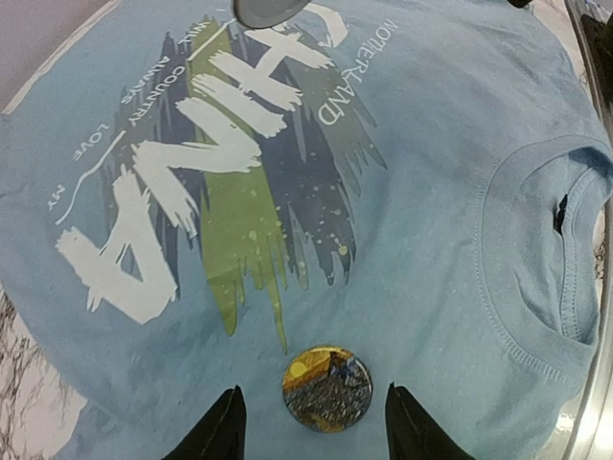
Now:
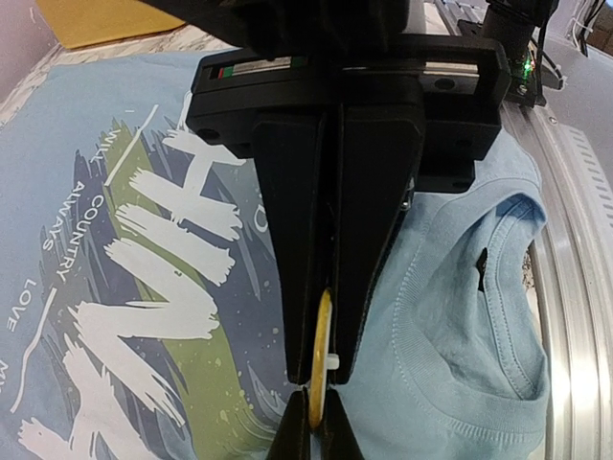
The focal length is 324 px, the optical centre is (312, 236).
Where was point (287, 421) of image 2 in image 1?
on the gripper
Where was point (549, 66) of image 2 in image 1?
out of view
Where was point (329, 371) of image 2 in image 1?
moved
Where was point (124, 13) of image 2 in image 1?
out of view
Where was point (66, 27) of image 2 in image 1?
out of view
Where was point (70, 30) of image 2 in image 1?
out of view
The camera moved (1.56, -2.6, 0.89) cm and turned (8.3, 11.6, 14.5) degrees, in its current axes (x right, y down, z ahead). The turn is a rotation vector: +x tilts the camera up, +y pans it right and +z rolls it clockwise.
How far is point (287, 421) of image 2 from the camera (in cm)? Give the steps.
Match in image 1: it moves with the camera, so can't triangulate
Depth by eye ≈ 7.3 cm
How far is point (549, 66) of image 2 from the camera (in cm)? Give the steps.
Match in image 1: out of view, so can't triangulate
Depth by eye ≈ 32.2 cm
